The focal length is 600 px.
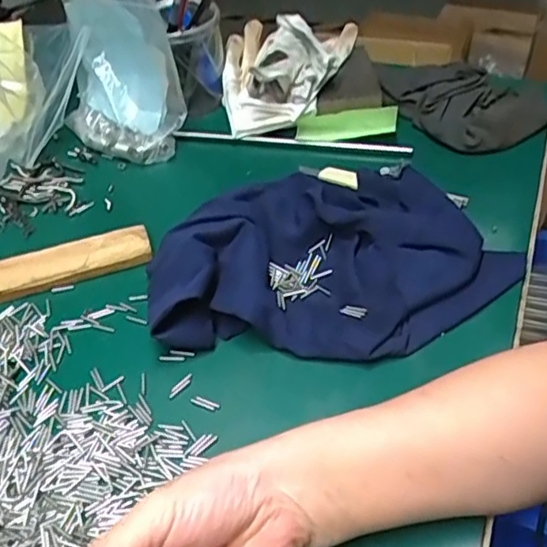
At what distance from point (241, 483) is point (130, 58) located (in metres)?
0.447

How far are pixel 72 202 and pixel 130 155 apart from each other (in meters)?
0.075

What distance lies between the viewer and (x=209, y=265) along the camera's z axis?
1.355ft

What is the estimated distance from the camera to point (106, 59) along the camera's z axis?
0.583 meters

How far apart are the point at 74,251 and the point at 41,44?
25.6cm

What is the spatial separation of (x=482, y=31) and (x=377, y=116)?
1925 millimetres

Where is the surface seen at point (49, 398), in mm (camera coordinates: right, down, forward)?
(-152, 85, 403)

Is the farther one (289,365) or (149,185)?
(149,185)

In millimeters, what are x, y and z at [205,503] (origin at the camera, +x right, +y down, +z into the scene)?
(-30, 103, 266)

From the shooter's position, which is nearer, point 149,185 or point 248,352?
point 248,352

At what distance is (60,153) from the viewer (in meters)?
0.595

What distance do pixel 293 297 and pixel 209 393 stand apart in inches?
3.77

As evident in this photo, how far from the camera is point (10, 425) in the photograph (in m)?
0.389

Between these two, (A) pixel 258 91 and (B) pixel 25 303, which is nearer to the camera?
(B) pixel 25 303

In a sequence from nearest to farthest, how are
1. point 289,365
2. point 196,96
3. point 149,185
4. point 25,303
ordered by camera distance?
point 289,365
point 25,303
point 149,185
point 196,96

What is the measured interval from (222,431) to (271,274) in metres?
0.132

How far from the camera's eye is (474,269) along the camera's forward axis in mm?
443

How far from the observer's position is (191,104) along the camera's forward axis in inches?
25.07

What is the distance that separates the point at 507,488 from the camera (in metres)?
0.310

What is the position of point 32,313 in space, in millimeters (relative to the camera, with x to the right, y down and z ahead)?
(-184, 30, 454)

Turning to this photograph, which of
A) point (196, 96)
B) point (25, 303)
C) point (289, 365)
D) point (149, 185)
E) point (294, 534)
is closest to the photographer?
point (294, 534)

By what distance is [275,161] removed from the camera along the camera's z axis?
0.582 m

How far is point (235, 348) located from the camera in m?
0.421
